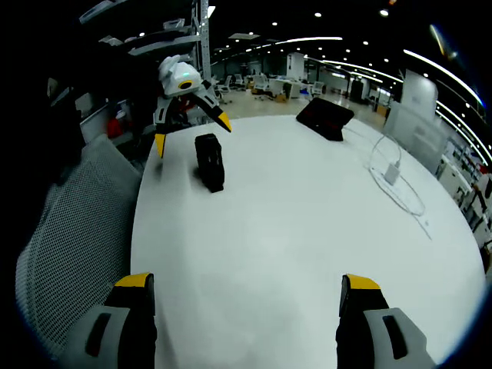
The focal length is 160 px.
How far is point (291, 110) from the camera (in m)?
3.08
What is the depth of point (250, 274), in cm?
18.4
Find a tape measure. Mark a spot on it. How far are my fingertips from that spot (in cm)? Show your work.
Where the fingertips would meet: pixel (252, 269), depth ~ 12.5 cm
Tape measure: pixel (209, 161), depth ~ 29.2 cm
Forward = object depth - fingertip depth = 29.2 - 12.5 = 16.7 cm
Right of the fingertips ~ -7.5 cm
Down from the fingertips ~ -12.4 cm
Straight-line distance = sqrt(forward**2 + right**2 + down**2) = sqrt(16.7**2 + (-7.5)**2 + (-12.4)**2) = 22.1 cm
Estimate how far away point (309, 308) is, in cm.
14.7
